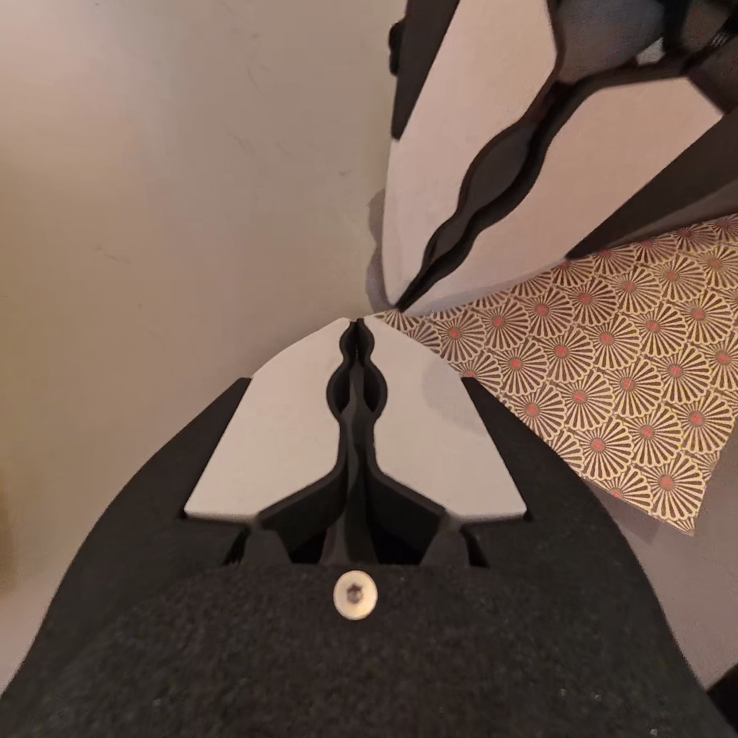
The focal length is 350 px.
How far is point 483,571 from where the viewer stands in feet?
0.18

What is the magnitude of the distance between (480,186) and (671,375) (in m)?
0.11

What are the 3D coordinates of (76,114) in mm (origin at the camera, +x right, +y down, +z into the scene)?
(-131, -115, 149)

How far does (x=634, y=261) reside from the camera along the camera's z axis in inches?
5.94

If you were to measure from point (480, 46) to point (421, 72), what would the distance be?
0.01m

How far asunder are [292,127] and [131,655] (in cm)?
18.3

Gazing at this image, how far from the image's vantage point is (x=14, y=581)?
0.418ft

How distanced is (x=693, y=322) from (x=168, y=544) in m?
0.19

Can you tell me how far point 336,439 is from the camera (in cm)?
7.8

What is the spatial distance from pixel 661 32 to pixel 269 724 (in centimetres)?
14.7

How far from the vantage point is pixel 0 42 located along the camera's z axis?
150 mm

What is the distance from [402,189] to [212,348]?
0.09 m

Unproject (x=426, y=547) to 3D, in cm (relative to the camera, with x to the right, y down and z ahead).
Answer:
(1.1, 3.4, 7.2)

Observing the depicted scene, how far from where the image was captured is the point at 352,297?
0.15 meters

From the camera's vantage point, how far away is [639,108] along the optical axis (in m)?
0.08

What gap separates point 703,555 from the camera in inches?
5.62

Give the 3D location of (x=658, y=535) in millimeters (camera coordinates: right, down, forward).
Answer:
(111, 63, 143)

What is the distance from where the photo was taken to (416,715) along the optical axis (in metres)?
0.04
